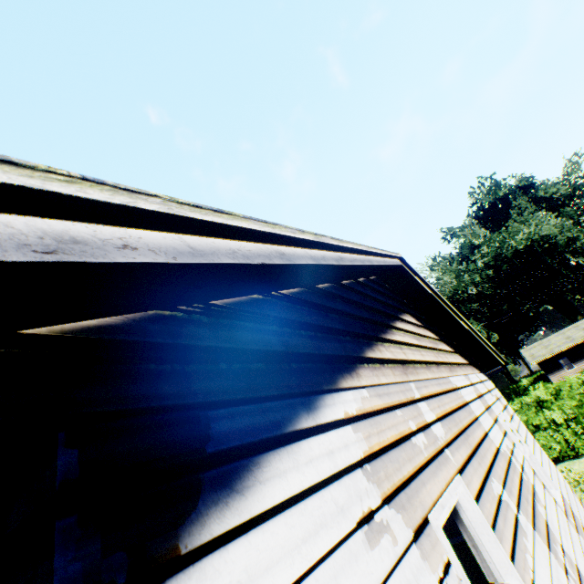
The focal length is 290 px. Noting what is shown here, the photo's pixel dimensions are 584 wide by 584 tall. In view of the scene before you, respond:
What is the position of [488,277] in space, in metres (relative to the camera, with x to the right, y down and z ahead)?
(36.74, -2.64, 54.56)

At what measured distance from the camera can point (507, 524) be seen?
2920mm

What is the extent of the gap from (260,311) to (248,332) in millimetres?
273

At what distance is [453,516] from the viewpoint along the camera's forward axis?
325 inches

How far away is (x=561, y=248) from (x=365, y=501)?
64.7m

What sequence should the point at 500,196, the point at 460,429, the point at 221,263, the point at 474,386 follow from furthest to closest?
the point at 500,196 > the point at 474,386 > the point at 460,429 > the point at 221,263

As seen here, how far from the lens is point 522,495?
3.88m

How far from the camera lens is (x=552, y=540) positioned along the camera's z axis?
3609mm

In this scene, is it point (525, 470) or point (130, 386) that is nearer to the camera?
point (130, 386)

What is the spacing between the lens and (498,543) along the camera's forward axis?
249 cm

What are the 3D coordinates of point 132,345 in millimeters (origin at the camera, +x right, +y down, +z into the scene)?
(-669, 224, 1227)

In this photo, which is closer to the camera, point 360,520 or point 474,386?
point 360,520

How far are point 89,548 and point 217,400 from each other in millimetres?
638

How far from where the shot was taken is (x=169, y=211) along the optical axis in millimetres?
915

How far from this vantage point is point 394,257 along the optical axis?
506 centimetres

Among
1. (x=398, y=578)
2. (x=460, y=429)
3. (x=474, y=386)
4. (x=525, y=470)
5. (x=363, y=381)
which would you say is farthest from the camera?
(x=474, y=386)

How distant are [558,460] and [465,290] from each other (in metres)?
46.4

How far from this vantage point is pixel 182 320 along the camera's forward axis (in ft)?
4.94

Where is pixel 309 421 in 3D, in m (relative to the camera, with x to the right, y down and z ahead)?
(0.11, 0.77, 1.74)

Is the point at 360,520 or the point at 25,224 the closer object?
the point at 25,224

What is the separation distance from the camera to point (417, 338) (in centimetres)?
507

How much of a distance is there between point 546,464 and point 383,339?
6368mm

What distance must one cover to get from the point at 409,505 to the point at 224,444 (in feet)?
4.85
